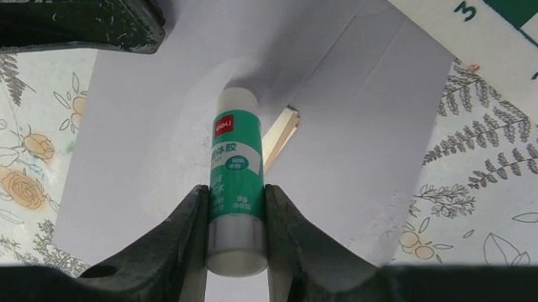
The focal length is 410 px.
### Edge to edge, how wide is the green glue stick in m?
About 0.018 metres.

